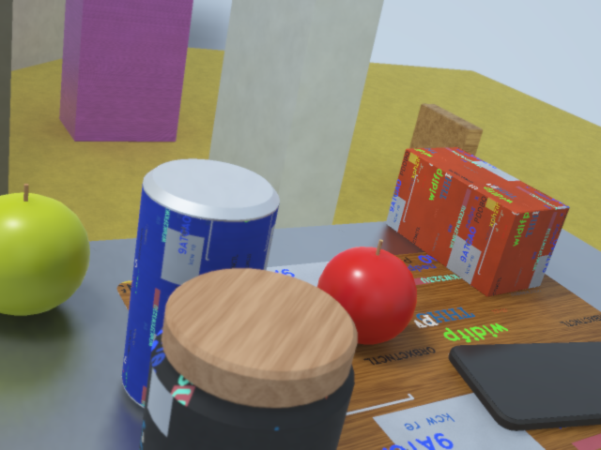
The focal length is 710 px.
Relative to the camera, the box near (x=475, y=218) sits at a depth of 562mm.
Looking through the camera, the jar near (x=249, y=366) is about 228mm away.
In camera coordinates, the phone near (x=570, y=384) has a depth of 453mm.
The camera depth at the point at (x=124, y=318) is 442mm.
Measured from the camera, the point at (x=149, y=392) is 255mm away.
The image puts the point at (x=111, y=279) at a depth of 479mm.
